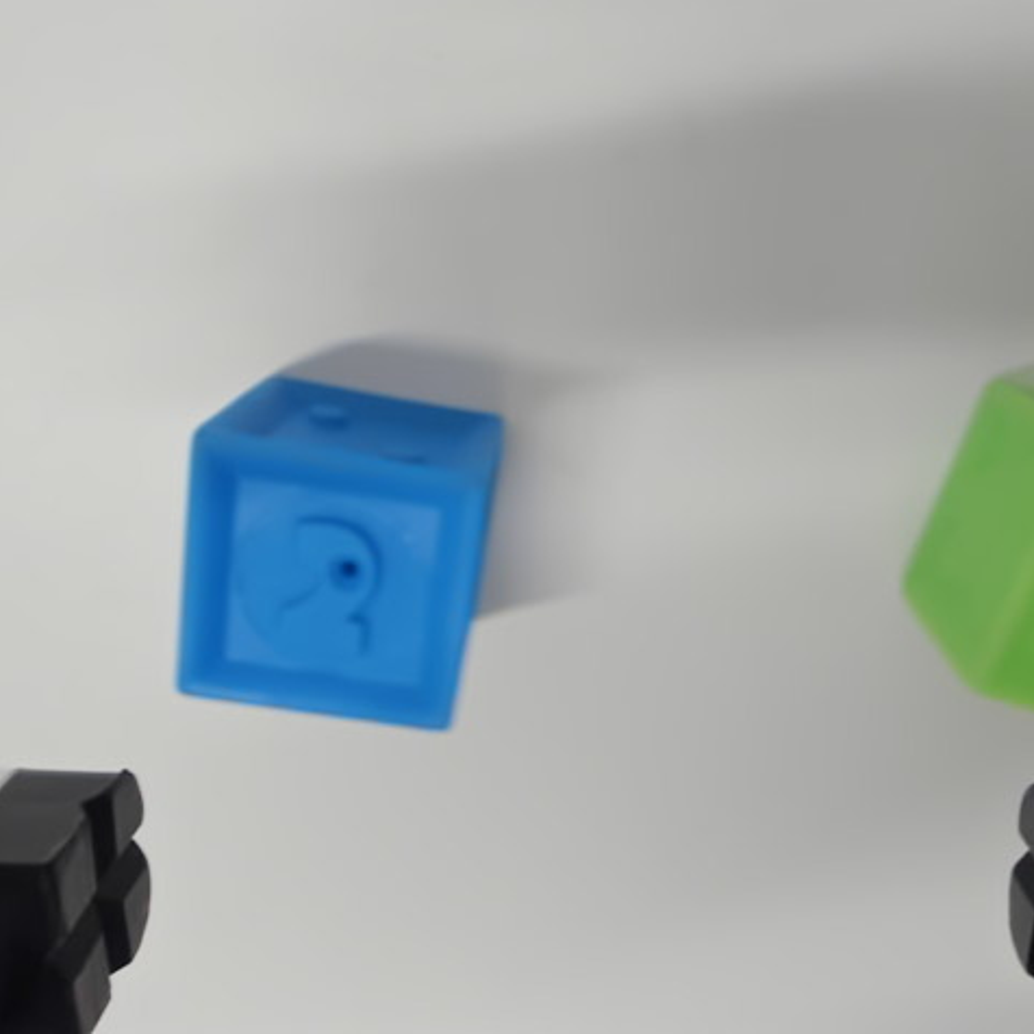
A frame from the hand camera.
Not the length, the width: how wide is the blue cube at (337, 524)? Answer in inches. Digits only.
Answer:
2.1
